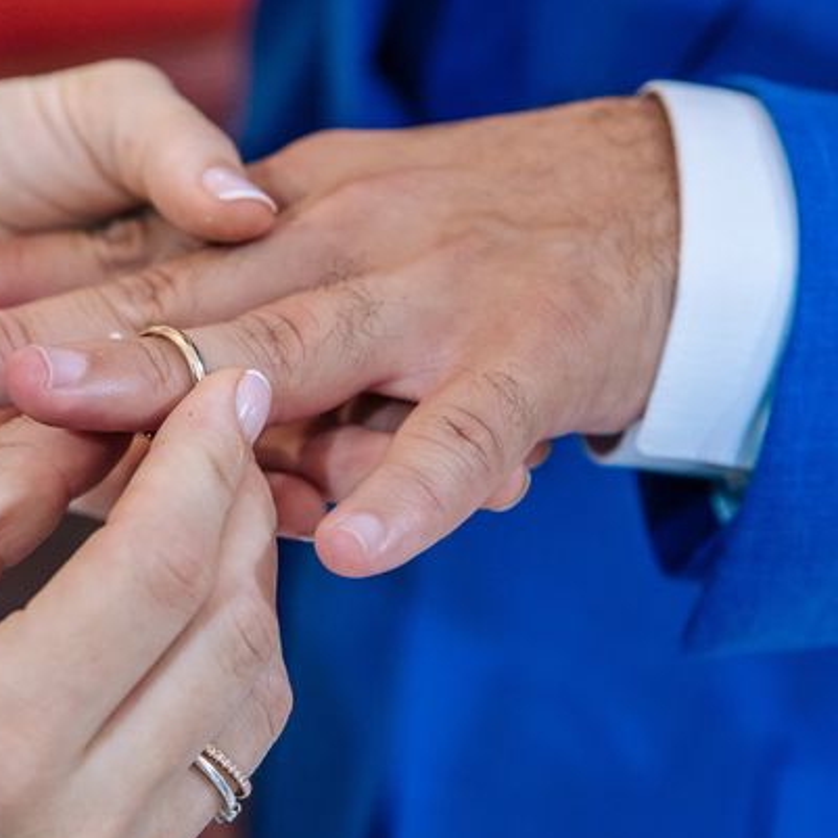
[request] What's the camera's distance to the white shirt cuff?
Options: 13.9cm | 47.9cm | 25.8cm
[reply] 47.9cm
[request] What distance separates point x=726, y=120 from the camera?
Options: 100.3cm | 49.0cm
[reply] 49.0cm
[request] Please compare point x=51, y=648 and point x=657, y=609 and say which is nearer to the camera.
Options: point x=657, y=609 | point x=51, y=648
[reply] point x=51, y=648
